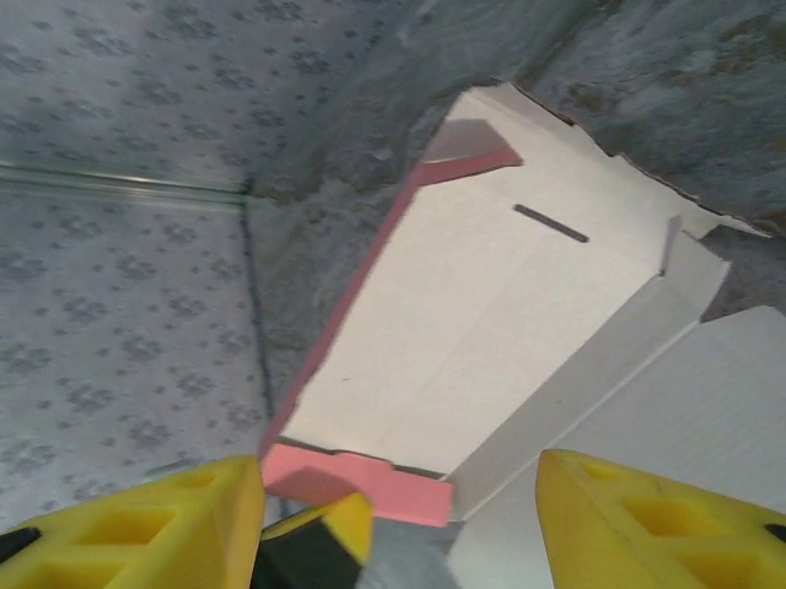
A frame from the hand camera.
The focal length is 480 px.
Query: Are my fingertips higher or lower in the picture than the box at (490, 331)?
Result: In the picture, the fingertips appear lower than the box at (490, 331).
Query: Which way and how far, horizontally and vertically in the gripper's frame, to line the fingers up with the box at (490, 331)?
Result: Move the gripper 4.7 centimeters to the right and 4.5 centimeters down.
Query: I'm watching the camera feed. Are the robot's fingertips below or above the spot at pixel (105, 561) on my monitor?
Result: In the image, the robot's fingertips are above the spot at pixel (105, 561).
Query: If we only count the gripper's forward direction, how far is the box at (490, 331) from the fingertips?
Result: The box at (490, 331): 13.6 centimeters.
